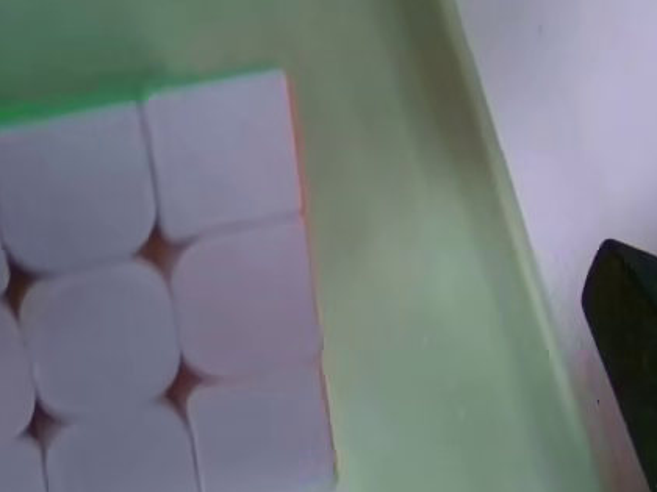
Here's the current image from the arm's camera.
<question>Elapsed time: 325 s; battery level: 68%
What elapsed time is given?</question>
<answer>The elapsed time given is 325 s.</answer>
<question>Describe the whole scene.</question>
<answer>A puzzle cube with a whitish face toward the camera sits on the left, partly cut off by the frame, with slivers of green and orange along its edges. It rests on a pale green surface with a raised-looking edge running down the right. Beyond that edge is a pale, pinkish-white area, and a dark object, probably part of the gripper, pokes in from the right.</answer>
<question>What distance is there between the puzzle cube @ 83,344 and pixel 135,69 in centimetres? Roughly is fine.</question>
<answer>7 centimetres</answer>
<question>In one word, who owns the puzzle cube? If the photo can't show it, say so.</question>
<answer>Unknown</answer>
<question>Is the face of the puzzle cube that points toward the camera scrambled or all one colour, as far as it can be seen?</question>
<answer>The visible part of that face is all one colour, a whitish shade.</answer>
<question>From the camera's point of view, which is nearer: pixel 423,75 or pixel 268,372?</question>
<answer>pixel 268,372</answer>
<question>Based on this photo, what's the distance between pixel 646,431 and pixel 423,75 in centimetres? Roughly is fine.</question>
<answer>9 centimetres</answer>
